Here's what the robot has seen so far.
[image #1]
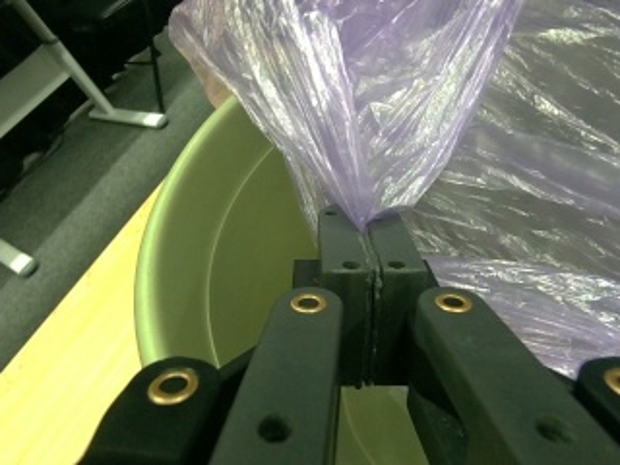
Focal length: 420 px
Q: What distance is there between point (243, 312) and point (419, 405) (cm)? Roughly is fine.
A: That's roughly 10cm.
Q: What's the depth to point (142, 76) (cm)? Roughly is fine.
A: Estimated at 210cm.
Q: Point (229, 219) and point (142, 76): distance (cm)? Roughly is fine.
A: My estimate is 222cm.
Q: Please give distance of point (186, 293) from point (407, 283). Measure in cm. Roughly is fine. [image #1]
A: Somewhere around 9cm.
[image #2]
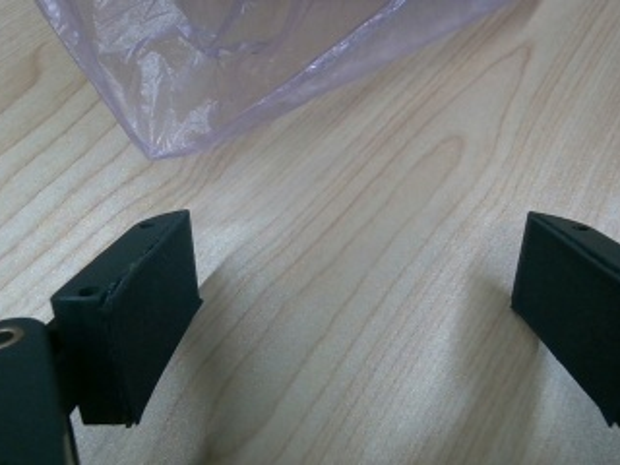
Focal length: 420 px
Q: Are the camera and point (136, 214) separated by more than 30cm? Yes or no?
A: no
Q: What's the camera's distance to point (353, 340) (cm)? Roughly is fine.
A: Its depth is about 10cm.
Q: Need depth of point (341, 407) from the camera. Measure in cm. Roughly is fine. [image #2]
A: I'd say 9cm.
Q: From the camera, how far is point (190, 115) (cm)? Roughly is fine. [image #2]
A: Somewhere near 13cm.
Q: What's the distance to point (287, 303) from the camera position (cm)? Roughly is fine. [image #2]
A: I'd estimate 10cm.
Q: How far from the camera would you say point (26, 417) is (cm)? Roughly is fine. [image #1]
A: 36cm.
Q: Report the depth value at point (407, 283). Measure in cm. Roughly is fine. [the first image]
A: It's 9cm away.
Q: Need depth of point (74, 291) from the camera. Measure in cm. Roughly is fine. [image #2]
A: The camera is 6cm from point (74, 291).
